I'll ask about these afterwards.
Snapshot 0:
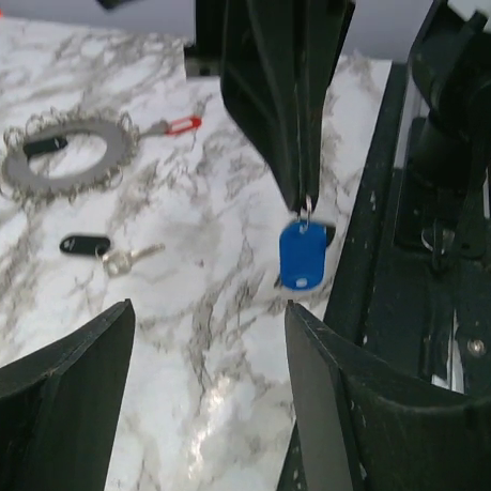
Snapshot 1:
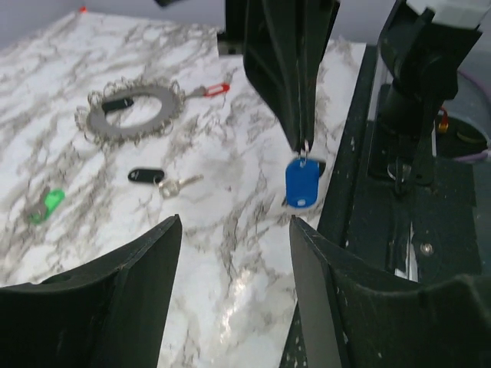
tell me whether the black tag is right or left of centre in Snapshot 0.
left
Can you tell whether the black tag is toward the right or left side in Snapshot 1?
left
